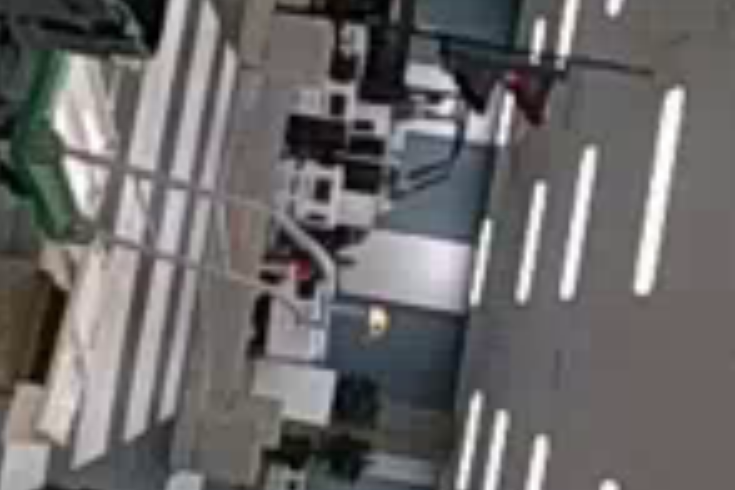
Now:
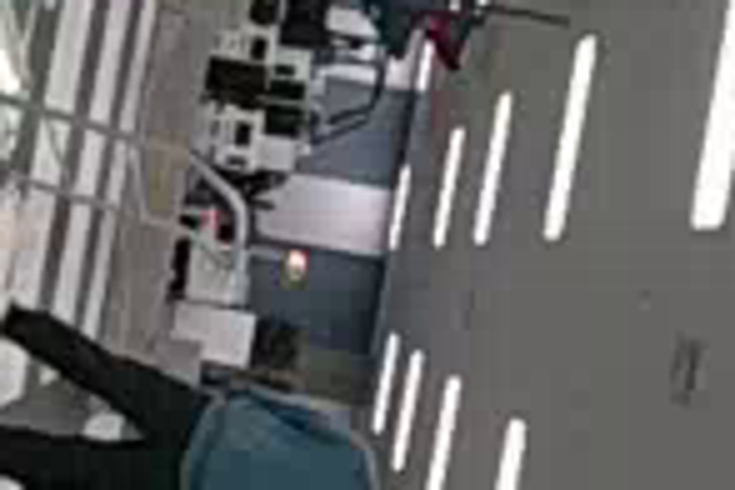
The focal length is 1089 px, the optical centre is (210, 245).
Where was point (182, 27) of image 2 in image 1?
[261, 85]
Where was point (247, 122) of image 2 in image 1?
[326, 178]
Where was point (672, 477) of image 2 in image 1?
out of view
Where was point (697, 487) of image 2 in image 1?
out of view
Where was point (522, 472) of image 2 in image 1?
out of view
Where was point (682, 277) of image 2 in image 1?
out of view
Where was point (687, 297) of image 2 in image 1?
out of view
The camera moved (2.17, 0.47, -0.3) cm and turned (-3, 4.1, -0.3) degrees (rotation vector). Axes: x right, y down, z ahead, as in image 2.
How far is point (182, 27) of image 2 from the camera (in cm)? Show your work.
Same point in image 1: (261, 85)
Lens distortion: small
Corrected for the turn = (261, 85) rotated by (3, -4.1, 0.3) degrees = (184, 26)
Parallax in x = 184 - 182 = 2 px, too small to triangulate
Depth ≈ 737.8 cm
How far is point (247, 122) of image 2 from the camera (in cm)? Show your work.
Same point in image 1: (326, 178)
Lens distortion: small
Corrected for the turn = (326, 178) rotated by (3, -4.1, 0.3) degrees = (248, 121)
Parallax in x = 248 - 247 = 1 px, too small to triangulate
Depth ≈ 974.5 cm
